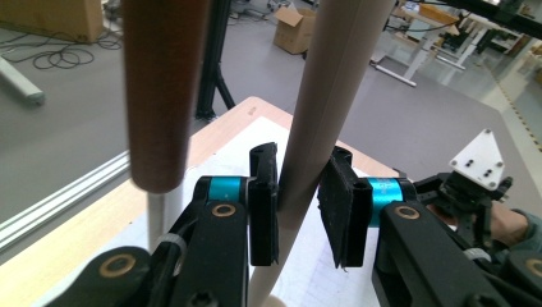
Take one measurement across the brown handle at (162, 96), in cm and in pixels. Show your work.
Real size ≈ 1.7 cm
Edge pixels: (127, 96), (196, 96)
Apparent size = 196 - 127 = 69 px
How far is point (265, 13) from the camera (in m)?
3.632
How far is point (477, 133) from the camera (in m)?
2.772
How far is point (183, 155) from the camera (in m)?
0.087
